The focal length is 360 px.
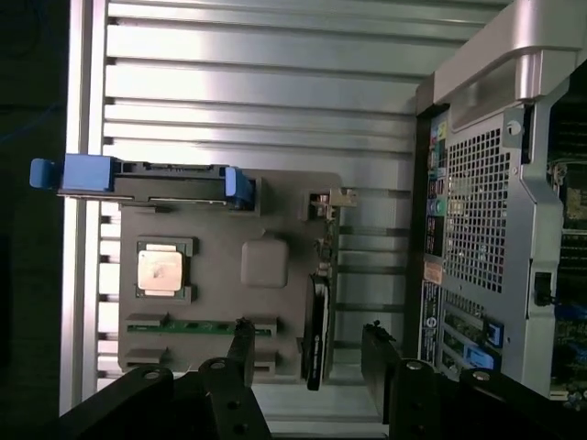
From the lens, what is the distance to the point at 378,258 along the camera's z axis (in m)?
0.375

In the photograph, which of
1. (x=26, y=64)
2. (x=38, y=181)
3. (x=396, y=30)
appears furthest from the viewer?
(x=26, y=64)

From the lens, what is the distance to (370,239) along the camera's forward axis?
14.73 inches

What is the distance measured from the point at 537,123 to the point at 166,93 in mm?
319

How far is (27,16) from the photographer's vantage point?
3.701 feet

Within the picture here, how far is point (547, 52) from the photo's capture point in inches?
8.07

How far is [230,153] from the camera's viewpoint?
0.367 meters

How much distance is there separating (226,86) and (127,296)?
0.233 meters

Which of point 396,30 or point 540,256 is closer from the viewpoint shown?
point 540,256

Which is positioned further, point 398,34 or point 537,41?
point 398,34

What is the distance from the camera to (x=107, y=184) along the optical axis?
20.5 cm

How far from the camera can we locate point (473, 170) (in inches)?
10.79

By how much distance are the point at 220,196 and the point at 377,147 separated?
21.5 centimetres

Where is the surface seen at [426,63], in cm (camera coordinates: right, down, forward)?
(13.7, -16.5, 36.8)

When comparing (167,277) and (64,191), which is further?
(167,277)

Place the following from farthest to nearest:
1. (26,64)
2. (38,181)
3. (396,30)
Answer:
(26,64), (396,30), (38,181)

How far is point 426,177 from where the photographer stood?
13.91 inches

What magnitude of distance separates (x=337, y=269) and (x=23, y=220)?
1243 mm

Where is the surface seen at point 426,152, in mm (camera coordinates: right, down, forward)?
(131, -70, 352)

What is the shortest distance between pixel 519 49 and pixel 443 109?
11.6 centimetres

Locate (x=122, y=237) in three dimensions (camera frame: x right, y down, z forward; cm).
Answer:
(-16.9, 1.4, 35.6)

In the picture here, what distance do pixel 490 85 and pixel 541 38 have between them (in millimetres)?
73

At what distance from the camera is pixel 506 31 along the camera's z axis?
215 mm
